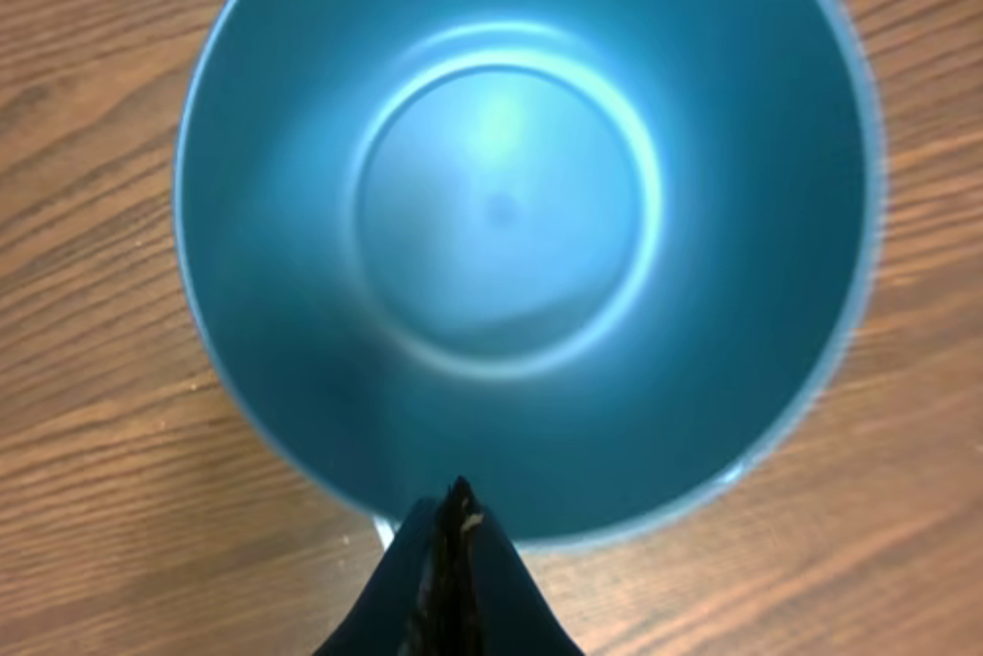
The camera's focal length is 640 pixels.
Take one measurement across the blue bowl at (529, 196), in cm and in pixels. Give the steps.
True size ≈ 17.3 cm
Edge pixels: (180, 248), (874, 248)
Size in pixels = 874 - 180 = 694 px
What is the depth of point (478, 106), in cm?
22.1
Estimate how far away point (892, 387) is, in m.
0.276
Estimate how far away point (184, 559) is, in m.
0.256
